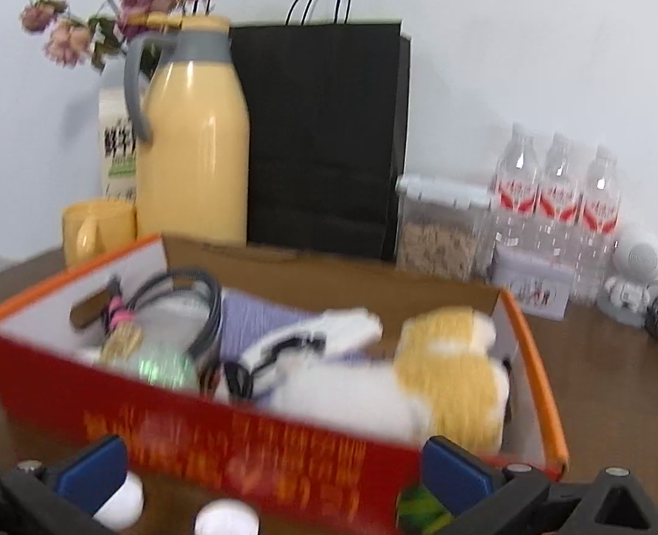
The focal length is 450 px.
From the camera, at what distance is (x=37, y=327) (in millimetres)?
264

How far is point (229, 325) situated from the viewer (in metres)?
0.324

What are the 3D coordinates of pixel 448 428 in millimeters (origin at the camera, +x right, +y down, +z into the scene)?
(54, 69, 185)

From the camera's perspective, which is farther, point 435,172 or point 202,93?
point 435,172

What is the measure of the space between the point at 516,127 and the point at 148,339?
537mm

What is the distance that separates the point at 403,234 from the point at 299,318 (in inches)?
9.73

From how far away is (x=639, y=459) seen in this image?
0.266 metres

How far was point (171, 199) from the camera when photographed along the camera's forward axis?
49.1 cm

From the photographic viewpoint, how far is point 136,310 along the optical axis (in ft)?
1.067

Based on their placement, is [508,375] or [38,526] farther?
[508,375]

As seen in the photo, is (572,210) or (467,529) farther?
(572,210)

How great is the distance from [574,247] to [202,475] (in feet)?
1.832

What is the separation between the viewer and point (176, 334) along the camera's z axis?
309 mm

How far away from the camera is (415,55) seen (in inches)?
24.00

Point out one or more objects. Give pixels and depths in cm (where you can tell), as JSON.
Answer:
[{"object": "yellow-and-white plush toy", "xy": [433, 380], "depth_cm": 19.5}, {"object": "clear food container", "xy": [443, 234]}]

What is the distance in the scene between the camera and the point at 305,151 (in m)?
0.589

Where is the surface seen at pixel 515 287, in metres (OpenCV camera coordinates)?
(0.229, 0.018, 0.521)

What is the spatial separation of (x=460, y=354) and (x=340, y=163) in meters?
0.409
